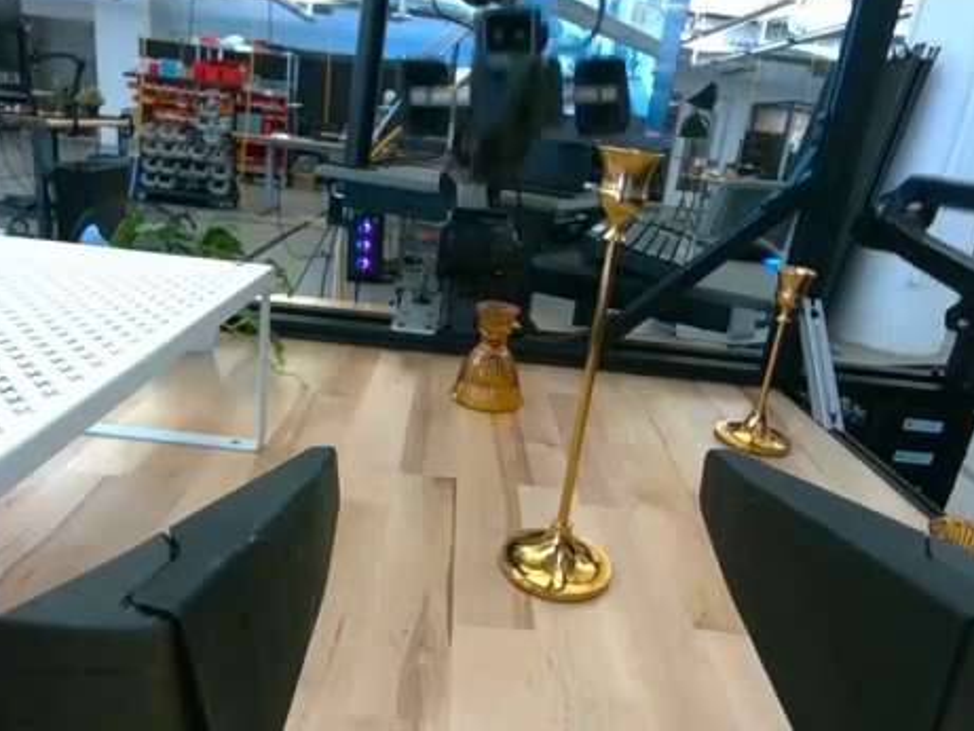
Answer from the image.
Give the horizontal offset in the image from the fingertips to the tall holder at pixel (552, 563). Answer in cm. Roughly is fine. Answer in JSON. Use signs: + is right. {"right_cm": 4}
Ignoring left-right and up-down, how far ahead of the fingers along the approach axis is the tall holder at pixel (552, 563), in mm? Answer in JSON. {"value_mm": 254}
